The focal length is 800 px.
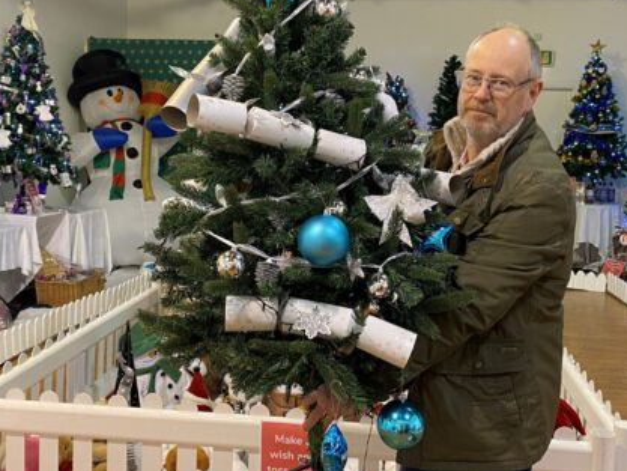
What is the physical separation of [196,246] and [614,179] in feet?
28.9

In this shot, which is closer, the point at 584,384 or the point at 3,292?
the point at 584,384

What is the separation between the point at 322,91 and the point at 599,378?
3.86m

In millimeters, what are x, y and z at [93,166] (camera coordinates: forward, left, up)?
(8026, 2197, 694)

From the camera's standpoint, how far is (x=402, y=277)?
4.69 feet

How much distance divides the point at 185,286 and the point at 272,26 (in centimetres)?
53

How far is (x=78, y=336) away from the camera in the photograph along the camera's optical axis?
119 inches

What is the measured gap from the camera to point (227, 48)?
1542mm

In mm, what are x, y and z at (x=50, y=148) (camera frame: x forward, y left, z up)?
(6276, 2058, 683)

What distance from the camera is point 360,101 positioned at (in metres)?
1.51

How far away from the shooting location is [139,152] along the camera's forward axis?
8077 millimetres

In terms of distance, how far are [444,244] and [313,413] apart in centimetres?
41

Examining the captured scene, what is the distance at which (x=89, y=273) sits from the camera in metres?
6.65

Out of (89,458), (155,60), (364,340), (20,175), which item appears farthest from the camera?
(155,60)

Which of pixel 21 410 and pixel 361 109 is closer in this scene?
pixel 361 109

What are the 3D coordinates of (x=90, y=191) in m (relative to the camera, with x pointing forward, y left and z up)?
(8.04, 2.23, 0.44)

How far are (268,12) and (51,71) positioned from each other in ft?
22.1

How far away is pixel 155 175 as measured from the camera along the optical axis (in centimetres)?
826

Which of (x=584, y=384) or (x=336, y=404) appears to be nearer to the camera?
(x=336, y=404)

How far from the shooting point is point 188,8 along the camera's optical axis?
9718 mm

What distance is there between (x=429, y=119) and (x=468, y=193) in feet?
26.3

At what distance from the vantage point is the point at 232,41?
156 cm

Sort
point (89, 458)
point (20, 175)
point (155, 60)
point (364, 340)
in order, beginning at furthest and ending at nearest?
point (155, 60)
point (20, 175)
point (89, 458)
point (364, 340)
